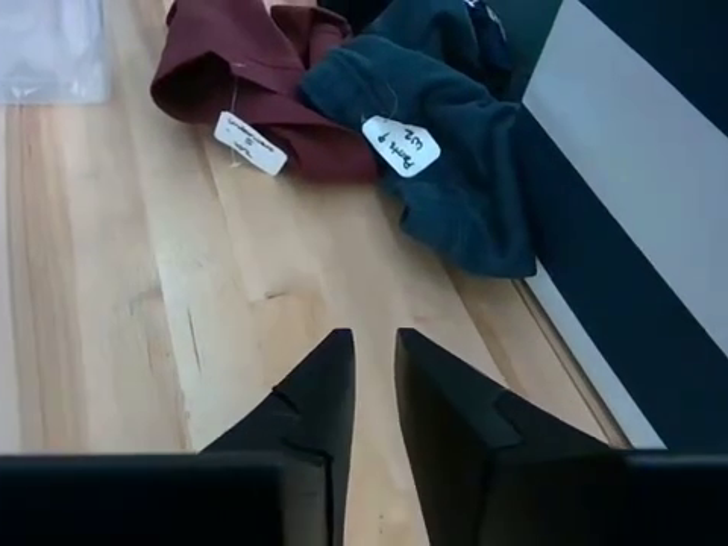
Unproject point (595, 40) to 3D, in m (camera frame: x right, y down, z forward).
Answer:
(0.114, -0.115, 0.248)

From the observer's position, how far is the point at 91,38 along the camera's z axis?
38.5cm

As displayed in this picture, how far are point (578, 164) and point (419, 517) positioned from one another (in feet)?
0.671

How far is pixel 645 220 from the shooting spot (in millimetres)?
247

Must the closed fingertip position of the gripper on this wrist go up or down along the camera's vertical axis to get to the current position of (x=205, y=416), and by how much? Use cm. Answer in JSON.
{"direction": "down", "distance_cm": 5.3}

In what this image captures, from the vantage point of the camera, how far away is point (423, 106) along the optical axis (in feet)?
1.138

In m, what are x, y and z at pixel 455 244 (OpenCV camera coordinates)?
(0.055, -0.017, 0.301)

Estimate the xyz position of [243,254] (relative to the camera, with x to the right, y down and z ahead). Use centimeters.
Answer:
(-7.6, -1.2, 30.5)

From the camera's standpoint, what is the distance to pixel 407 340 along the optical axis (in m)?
0.101

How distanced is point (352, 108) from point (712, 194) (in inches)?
8.68

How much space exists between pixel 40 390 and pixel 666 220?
0.311 meters

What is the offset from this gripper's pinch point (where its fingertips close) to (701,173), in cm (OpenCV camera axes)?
(13.9, -6.1, 10.6)

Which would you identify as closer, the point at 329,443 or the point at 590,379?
the point at 329,443

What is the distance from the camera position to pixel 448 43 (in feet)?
1.261

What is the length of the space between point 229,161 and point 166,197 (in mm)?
55

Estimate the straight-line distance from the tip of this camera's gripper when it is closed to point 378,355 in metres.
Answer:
0.180

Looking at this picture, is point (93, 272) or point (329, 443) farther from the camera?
point (93, 272)

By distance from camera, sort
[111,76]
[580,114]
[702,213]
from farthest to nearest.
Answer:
[111,76], [580,114], [702,213]

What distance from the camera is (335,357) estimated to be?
0.290 ft

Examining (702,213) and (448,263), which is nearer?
(702,213)

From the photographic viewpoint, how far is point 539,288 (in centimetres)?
33.1

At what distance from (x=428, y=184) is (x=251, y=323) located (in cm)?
14.1

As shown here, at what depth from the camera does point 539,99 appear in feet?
0.958

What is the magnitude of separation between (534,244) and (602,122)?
0.300 ft

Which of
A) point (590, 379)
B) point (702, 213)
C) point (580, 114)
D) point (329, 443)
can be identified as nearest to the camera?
point (329, 443)

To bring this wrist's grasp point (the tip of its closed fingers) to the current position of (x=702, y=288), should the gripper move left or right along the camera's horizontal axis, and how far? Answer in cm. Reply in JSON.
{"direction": "right", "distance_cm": 14.8}

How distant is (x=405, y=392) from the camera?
96 mm
